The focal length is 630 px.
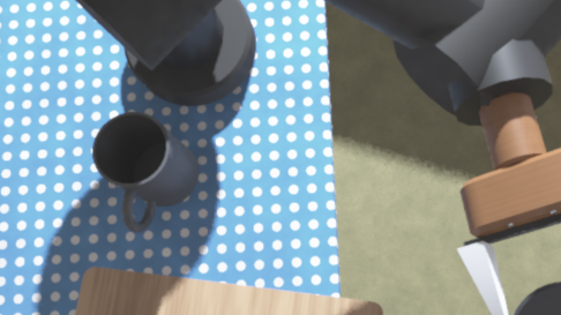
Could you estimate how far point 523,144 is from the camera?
0.47m

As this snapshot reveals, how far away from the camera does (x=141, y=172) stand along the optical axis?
2.360ft

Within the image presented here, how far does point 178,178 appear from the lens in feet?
2.16

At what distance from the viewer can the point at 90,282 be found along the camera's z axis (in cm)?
69.8

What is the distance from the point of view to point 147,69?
0.72m

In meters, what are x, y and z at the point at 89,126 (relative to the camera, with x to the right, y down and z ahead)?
(-0.212, -0.033, 0.748)

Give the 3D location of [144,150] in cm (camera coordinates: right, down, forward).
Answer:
(-14.8, -0.6, 72.4)

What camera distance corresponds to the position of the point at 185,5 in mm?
590

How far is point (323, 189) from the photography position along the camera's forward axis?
68.5 cm

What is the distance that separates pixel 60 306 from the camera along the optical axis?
0.70 meters

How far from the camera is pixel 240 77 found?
0.72 metres

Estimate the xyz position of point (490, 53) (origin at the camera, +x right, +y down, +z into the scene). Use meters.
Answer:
(0.165, -0.082, 0.487)
